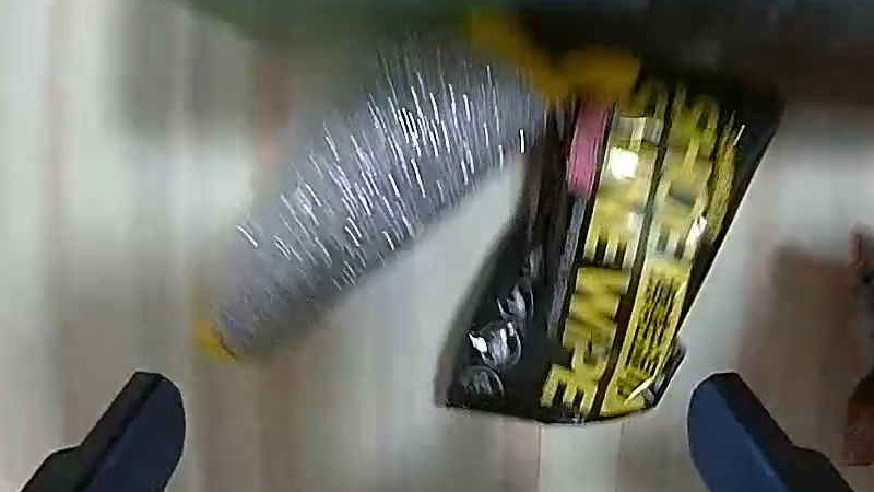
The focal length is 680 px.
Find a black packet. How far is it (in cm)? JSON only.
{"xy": [540, 326], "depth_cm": 18.4}
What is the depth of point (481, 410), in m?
0.19
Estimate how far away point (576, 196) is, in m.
0.18
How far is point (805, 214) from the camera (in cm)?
18.3
